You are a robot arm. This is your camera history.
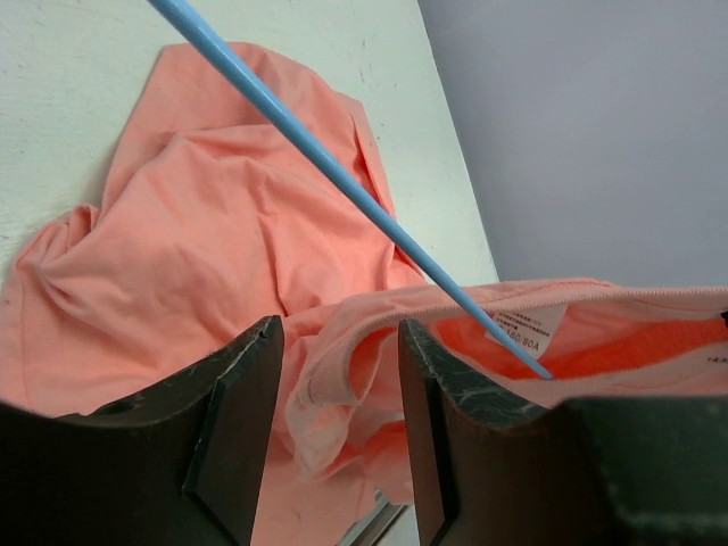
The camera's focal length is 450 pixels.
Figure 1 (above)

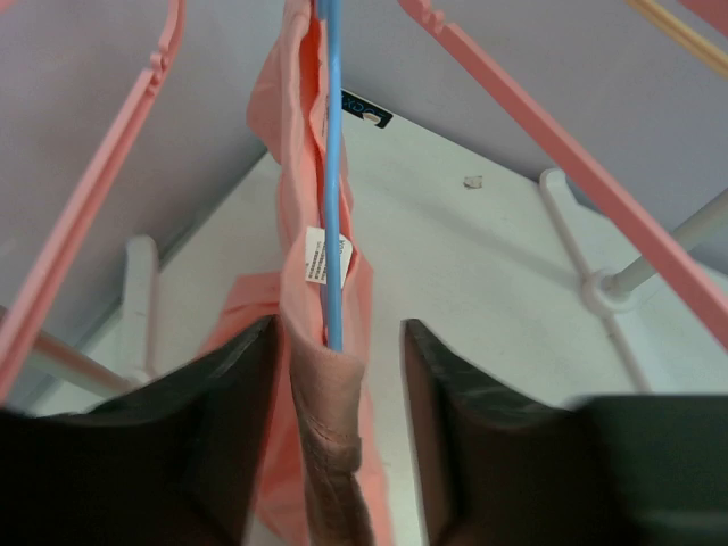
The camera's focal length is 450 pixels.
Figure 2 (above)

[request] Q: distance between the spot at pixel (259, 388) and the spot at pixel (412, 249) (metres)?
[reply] 0.466 m
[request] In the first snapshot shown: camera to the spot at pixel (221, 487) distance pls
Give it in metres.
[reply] 0.088 m
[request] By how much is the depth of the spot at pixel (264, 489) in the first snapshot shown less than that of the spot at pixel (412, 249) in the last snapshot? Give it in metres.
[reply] 0.271 m
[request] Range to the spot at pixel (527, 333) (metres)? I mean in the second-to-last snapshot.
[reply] 0.170 m
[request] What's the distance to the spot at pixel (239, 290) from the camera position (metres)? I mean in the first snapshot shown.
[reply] 0.306 m
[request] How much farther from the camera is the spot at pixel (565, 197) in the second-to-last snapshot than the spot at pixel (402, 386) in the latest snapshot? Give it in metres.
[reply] 0.132 m
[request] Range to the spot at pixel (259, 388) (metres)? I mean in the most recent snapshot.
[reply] 0.123 m
